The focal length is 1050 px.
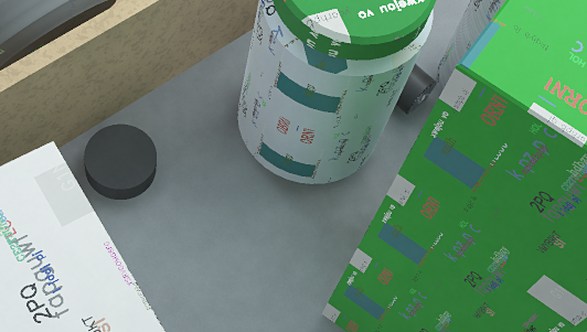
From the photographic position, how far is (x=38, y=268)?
1.221ft

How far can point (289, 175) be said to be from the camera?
476 mm

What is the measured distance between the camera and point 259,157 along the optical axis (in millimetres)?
477

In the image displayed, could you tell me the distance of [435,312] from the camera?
15.32 inches

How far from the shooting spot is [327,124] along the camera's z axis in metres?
0.43

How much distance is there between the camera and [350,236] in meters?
0.48

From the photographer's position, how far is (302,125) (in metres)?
0.43

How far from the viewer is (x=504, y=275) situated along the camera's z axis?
1.106 ft

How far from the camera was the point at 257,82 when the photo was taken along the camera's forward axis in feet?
1.43
